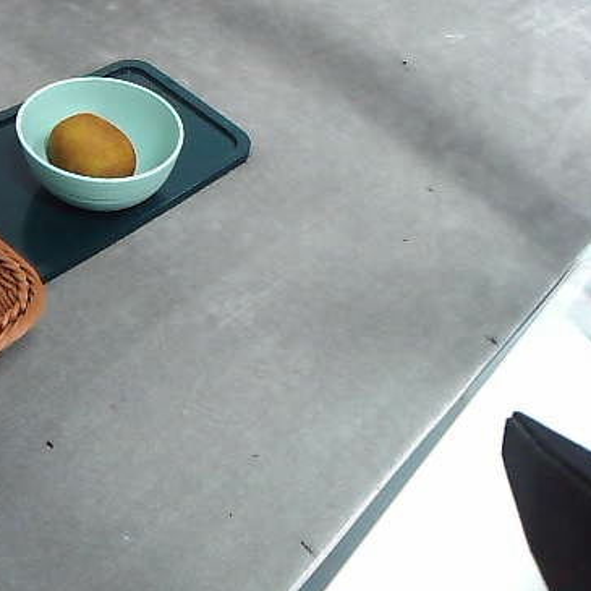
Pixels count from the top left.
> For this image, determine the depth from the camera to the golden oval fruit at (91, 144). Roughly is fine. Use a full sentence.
The range from the camera to the golden oval fruit at (91, 144) is 54cm.
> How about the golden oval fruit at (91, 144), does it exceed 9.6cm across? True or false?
False
